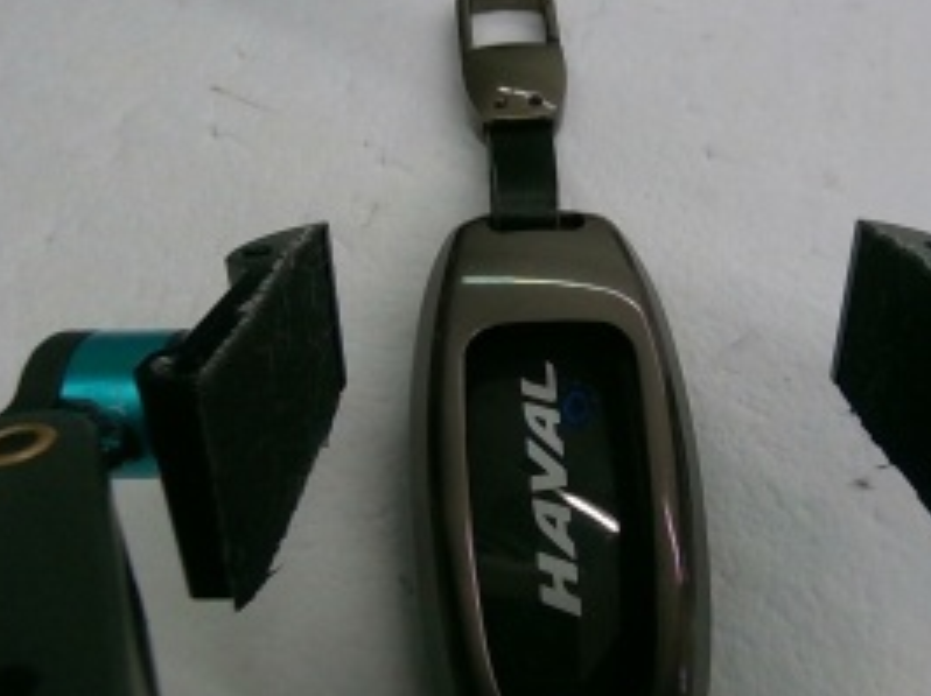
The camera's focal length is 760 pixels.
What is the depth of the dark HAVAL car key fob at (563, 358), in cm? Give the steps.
Actual size ≈ 3.8 cm
Edges: (418, 370), (672, 350)
Apparent size = √((672 − 418)² + (370 − 350)²) = 255 px
Depth = focal length × actual size ÷ apparent size = 760 × 3.8 ÷ 255 = 11.3 cm
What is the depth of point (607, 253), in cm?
12.4
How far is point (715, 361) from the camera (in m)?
0.131
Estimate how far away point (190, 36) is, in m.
0.159
